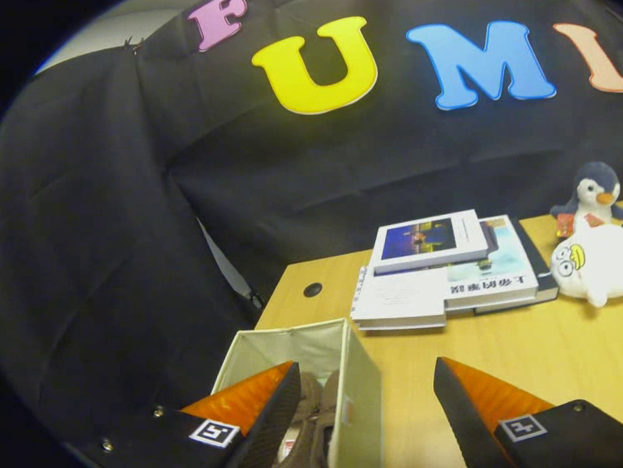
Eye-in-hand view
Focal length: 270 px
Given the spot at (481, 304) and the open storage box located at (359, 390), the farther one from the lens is the spot at (481, 304).
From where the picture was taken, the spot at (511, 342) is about 31.6 centimetres away.
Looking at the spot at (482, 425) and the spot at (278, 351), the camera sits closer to the spot at (482, 425).
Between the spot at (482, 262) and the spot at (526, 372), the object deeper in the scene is the spot at (482, 262).
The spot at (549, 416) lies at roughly 4.3 centimetres from the camera.
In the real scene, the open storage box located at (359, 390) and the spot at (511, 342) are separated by 26.6 centimetres, point to point.
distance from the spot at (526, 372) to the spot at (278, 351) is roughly 39.8 centimetres
